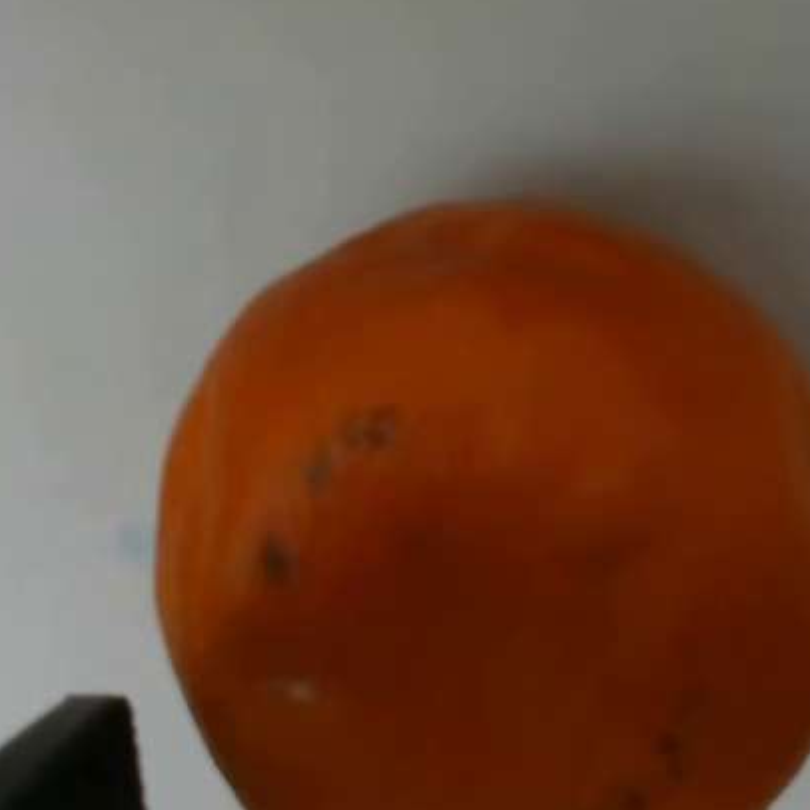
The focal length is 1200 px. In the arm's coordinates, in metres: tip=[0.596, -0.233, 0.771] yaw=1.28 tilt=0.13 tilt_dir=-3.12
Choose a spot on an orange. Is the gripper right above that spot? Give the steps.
Orange: pixel (515, 557)
Where the gripper would land: (565, 751)
Gap right in the image ≈ -0.005 m
Gap up in the image ≈ 0.024 m
Image right, in the arm's axes = (cos(yaw), sin(yaw)) = (cos(1.28), sin(1.28)) = (0.287, 0.958)
Image up, in the arm's axes = (-sin(yaw), cos(yaw)) = (-0.958, 0.287)
Move = gap right × image right + gap up × image up = -0.005 × (0.287, 0.958) + 0.024 × (-0.958, 0.287) = (-0.024, 0.002) m
Goal = tip + move = (0.596, -0.233) + (-0.024, 0.002) = (0.572, -0.231) m
Length of the move = √((-0.024)² + 0.002²) = 0.024 m
Lined up (within 0.02 m)? 0.024 ≥ 0.02, so no
